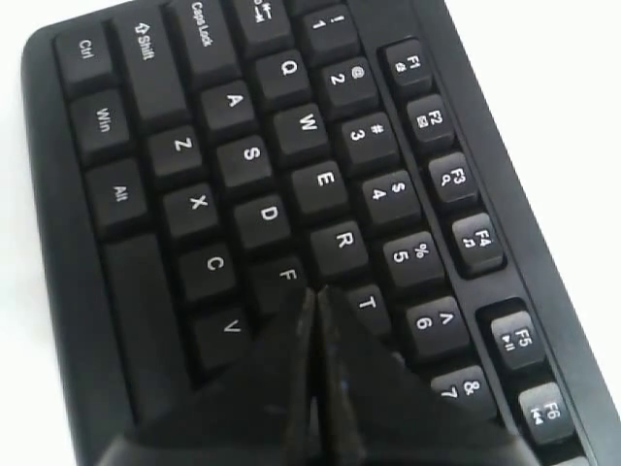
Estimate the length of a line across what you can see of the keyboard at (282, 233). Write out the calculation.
Actual size ≈ 14.5 cm
Edges: (41, 233), (540, 233)
Apparent size = 540 − 41 = 499 px
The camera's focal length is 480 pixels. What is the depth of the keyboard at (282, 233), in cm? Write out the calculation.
Distance from the camera = focal length × actual size ÷ apparent size = 480 × 14.5 ÷ 499 = 13.9 cm
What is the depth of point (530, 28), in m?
0.167
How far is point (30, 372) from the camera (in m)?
0.145
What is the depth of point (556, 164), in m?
0.156
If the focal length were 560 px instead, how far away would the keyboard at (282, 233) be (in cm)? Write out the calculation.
Distance from the camera = focal length × actual size ÷ apparent size = 560 × 14.5 ÷ 499 = 16.3 cm
